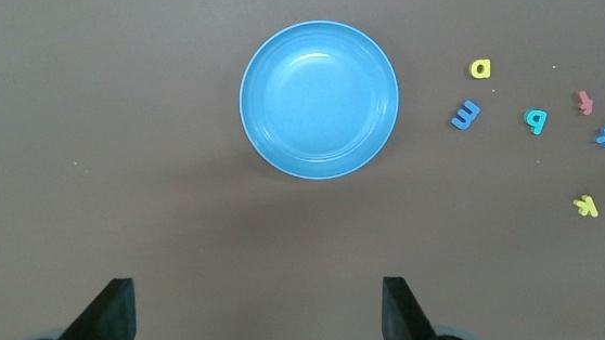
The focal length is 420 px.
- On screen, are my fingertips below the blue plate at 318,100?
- yes
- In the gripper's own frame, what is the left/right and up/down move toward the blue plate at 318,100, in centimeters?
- right: 5.0 cm / up: 6.5 cm
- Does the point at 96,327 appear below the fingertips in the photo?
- yes
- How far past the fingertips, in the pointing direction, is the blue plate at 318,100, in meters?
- 0.381 m
